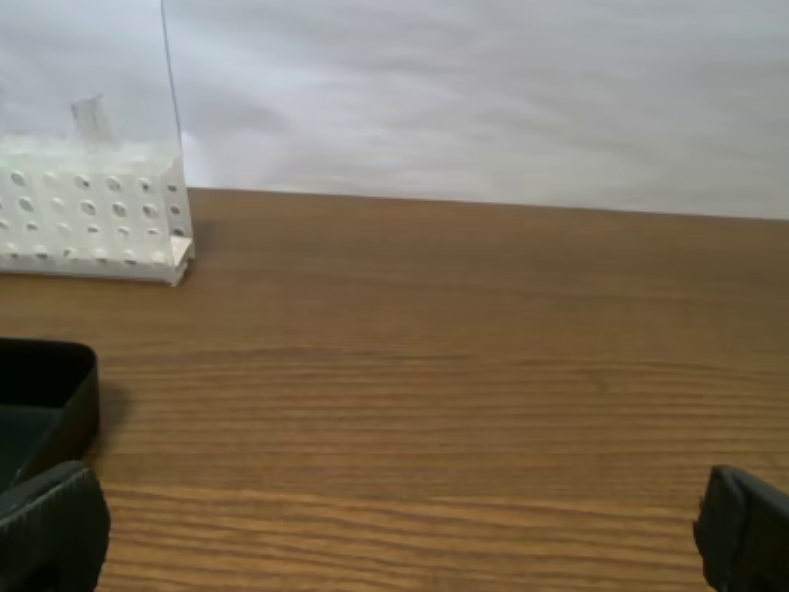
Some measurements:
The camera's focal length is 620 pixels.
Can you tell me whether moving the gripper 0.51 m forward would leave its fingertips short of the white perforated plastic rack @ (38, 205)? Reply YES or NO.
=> NO.
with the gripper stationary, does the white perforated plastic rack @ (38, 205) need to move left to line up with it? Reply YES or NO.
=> NO.
